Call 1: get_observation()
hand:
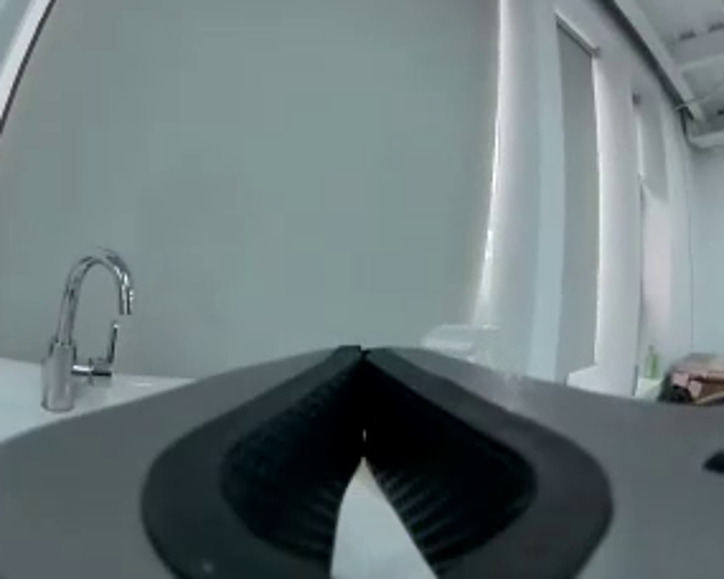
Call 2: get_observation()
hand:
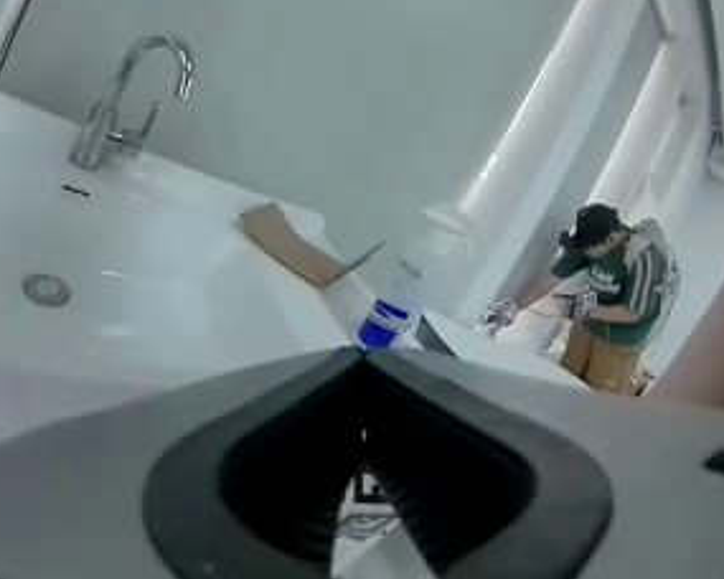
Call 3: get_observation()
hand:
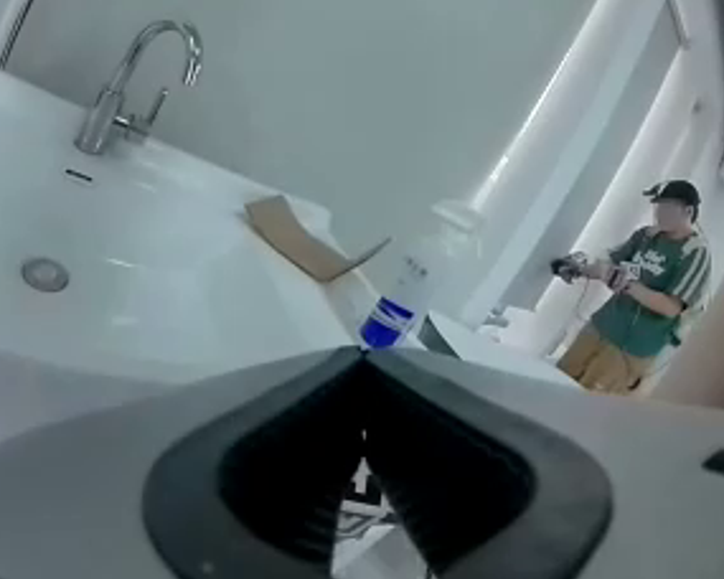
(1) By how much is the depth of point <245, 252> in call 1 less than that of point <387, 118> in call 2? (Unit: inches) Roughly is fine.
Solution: 6 inches.
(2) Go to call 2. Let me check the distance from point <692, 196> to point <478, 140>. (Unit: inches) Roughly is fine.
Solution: 134 inches.
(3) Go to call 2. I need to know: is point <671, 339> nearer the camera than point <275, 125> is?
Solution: No.
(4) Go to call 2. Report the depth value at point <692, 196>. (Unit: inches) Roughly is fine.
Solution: 124 inches.
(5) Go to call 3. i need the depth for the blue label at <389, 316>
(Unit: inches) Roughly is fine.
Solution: 21 inches.
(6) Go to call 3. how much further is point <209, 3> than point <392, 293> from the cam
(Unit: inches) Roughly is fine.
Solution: 4 inches.
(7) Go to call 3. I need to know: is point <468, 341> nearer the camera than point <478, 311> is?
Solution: Yes.
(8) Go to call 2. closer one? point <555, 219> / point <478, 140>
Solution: Point <478, 140>.
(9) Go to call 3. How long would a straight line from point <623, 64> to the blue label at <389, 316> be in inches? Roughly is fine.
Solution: 61 inches.
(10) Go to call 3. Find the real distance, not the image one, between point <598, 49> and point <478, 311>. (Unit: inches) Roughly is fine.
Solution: 48 inches.
